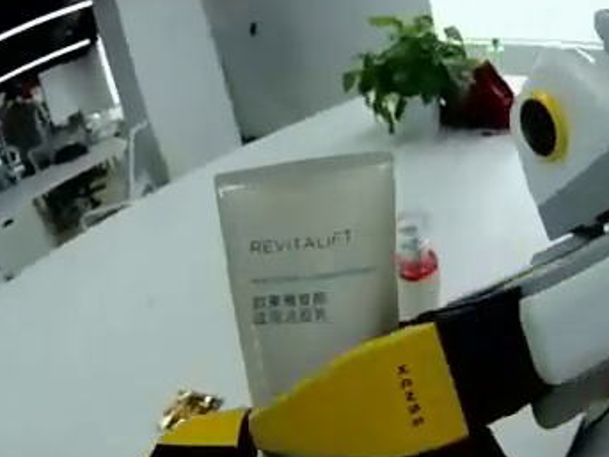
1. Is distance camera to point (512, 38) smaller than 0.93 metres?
no
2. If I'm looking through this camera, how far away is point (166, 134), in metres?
2.75 metres
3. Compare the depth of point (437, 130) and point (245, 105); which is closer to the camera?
point (437, 130)
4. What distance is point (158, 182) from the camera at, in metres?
2.99 metres
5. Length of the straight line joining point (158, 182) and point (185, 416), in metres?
2.89 metres
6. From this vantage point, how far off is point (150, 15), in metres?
2.36 metres
